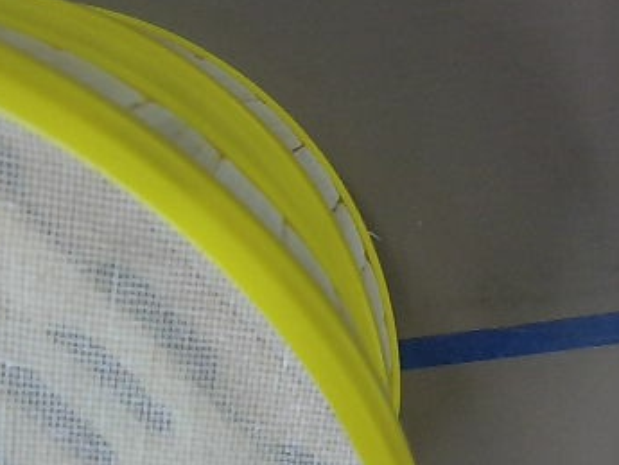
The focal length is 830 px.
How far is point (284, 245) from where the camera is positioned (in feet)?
0.41

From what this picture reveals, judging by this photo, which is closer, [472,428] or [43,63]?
[43,63]

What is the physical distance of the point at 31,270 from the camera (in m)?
0.15

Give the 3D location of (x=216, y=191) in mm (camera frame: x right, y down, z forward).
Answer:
(-13, -6, 121)

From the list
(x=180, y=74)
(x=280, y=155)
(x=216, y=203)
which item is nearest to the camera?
(x=216, y=203)

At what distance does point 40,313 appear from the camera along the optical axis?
0.503ft

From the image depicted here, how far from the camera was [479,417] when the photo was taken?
0.830 ft

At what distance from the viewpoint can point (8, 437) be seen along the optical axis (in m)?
0.16

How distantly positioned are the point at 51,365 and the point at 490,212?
0.14 meters

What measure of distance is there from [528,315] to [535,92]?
66mm

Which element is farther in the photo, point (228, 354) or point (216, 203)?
point (228, 354)

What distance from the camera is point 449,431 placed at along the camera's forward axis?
10.02 inches

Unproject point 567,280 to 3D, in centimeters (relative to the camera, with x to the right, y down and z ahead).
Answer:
(7.7, 1.4, 24.4)

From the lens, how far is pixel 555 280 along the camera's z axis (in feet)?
0.80

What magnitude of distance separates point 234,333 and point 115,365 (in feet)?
0.08

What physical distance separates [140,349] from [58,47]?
54 millimetres

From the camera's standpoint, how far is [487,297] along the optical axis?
0.25m

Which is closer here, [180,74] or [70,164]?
[70,164]

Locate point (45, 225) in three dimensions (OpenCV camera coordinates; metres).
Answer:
(-0.046, -0.001, 0.148)

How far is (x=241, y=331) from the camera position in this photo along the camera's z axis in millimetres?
144

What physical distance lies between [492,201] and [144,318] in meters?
0.13

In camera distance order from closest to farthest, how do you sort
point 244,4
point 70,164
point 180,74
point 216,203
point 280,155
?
point 216,203, point 70,164, point 180,74, point 280,155, point 244,4
